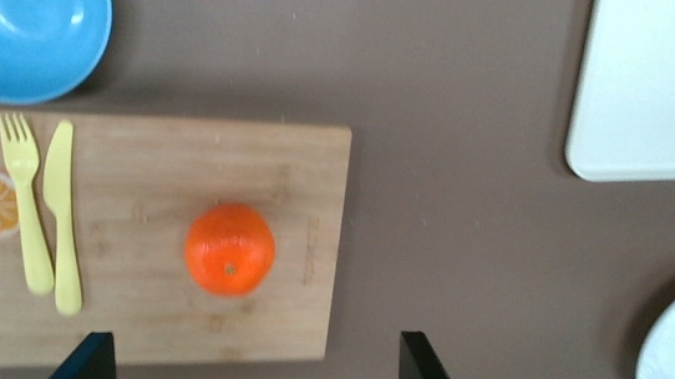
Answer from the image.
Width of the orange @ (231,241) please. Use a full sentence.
In reality, the orange @ (231,241) is 71 millimeters wide.

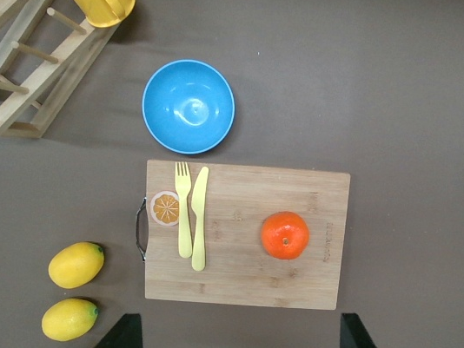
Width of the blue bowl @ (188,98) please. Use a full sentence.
In reality, the blue bowl @ (188,98) is 133 millimeters wide.

